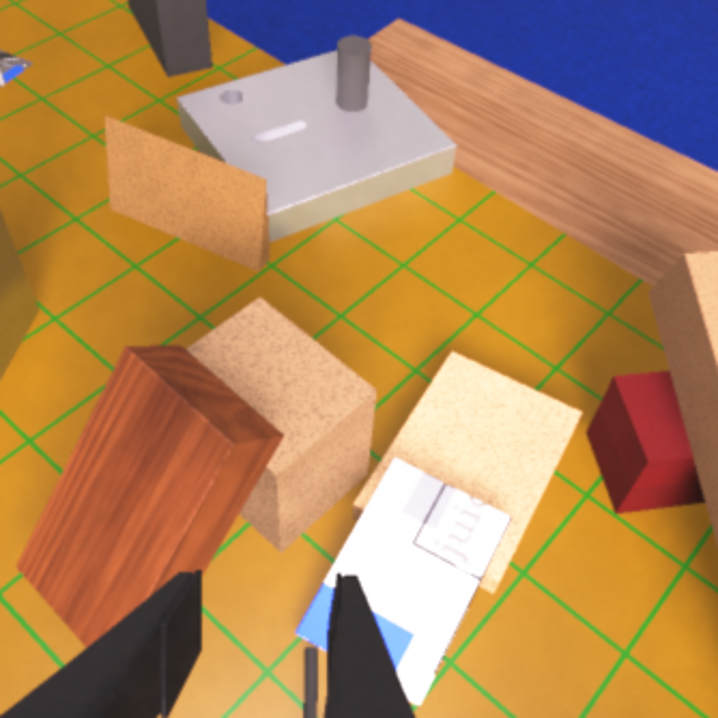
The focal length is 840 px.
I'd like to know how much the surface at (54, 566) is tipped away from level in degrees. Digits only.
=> 49
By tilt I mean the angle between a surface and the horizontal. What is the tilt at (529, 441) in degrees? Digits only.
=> 0
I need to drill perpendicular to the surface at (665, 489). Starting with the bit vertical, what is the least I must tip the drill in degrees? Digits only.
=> 90
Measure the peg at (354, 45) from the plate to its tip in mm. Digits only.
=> 34
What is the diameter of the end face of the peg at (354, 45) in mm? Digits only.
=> 17
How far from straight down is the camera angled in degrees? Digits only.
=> 37
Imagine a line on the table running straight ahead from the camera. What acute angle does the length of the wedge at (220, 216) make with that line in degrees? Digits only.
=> 67
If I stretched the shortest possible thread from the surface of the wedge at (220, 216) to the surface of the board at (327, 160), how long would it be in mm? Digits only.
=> 8
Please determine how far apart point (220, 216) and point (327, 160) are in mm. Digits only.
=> 68
